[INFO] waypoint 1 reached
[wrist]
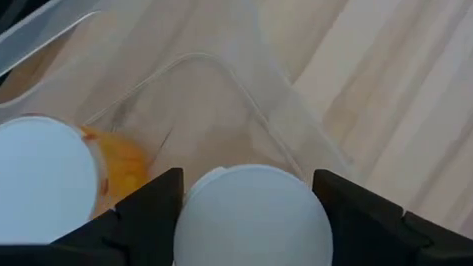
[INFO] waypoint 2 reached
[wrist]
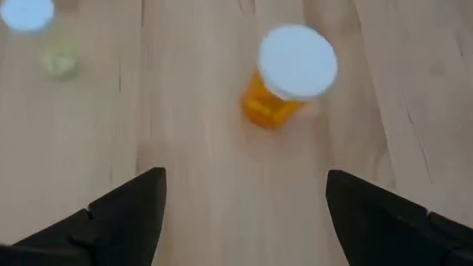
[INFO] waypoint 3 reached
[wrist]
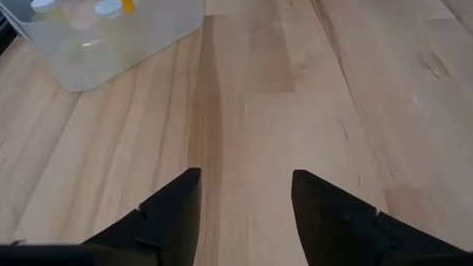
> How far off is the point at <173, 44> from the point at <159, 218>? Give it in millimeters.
Approx. 318 mm
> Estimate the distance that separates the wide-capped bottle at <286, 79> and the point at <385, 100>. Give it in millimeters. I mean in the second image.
Approx. 129 mm
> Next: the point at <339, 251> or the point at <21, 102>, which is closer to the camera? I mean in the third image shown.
The point at <339, 251>
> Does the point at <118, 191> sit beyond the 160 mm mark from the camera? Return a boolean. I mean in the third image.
True
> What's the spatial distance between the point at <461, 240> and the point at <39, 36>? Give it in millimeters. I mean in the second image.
Approx. 195 mm
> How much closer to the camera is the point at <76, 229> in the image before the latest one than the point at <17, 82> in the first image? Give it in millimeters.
105 mm
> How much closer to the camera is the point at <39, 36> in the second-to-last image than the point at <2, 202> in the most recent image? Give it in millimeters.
67 mm
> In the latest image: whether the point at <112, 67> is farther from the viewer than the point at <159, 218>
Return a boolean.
True
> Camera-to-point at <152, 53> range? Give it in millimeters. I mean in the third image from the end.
Approx. 171 mm
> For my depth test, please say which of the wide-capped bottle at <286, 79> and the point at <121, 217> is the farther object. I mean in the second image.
The wide-capped bottle at <286, 79>
